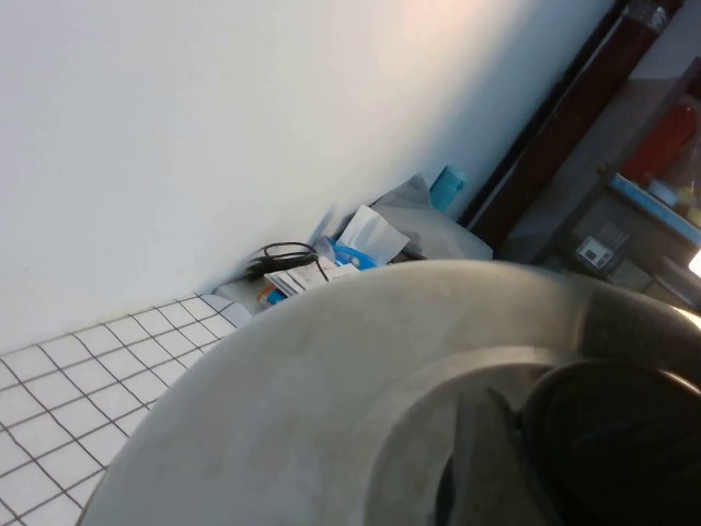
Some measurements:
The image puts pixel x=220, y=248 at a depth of 39.6 inches.
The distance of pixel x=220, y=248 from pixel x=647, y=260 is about 84.7 inches.
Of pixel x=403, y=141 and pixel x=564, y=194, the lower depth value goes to pixel x=403, y=141.
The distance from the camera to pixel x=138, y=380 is 30.9 inches.
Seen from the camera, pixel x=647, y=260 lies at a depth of 104.3 inches.
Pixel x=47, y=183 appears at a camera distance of 23.7 inches.
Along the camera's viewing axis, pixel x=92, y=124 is 23.8 inches out.
